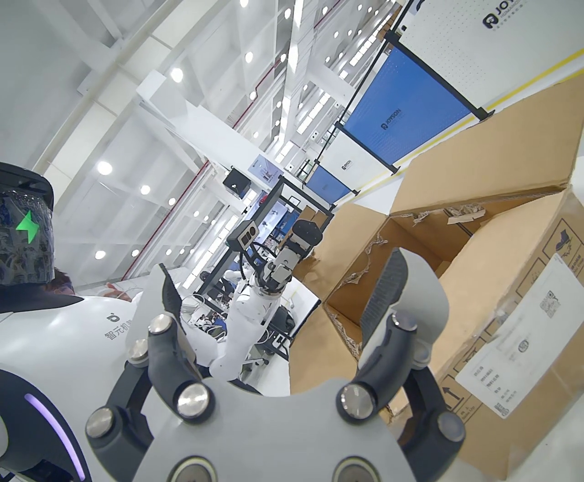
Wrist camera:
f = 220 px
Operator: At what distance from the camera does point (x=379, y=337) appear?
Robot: 0.076 m
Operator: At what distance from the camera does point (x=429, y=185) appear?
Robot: 0.351 m
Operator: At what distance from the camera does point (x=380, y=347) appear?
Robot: 0.072 m
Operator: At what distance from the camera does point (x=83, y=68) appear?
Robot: 2.942 m
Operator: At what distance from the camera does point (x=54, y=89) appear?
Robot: 2.785 m
